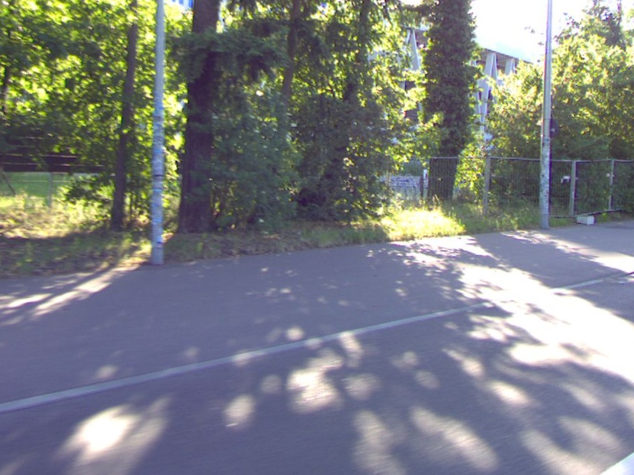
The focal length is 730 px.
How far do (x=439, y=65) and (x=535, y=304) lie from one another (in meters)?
17.7

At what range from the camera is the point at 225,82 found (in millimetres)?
13546

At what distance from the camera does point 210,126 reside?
14.2 meters

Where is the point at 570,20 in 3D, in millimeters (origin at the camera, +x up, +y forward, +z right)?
(20649, 74757, 24413)

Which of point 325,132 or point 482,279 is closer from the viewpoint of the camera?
point 482,279

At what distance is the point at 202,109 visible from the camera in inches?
552

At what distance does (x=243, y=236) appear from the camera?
1449cm

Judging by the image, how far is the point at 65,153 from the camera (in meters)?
16.9

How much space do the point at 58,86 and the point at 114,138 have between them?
1.67 metres

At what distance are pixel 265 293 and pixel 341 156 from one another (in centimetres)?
989

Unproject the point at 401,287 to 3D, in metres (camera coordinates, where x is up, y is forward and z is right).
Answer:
(-0.64, 10.33, 1.12)

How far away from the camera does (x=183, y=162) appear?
14387mm

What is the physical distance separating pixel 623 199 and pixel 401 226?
50.4 feet

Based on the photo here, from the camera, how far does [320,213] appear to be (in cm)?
2029

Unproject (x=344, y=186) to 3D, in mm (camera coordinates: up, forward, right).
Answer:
(1170, 17460, 589)

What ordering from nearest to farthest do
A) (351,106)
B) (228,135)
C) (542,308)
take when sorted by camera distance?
(542,308), (228,135), (351,106)

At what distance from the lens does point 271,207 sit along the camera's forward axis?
14929mm

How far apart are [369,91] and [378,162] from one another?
172 cm

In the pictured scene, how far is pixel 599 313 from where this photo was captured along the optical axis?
29.6ft

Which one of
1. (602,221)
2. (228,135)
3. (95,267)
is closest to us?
(95,267)

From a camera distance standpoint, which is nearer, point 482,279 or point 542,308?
point 542,308

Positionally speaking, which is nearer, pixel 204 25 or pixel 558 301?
pixel 558 301

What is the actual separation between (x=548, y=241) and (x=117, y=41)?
10732mm
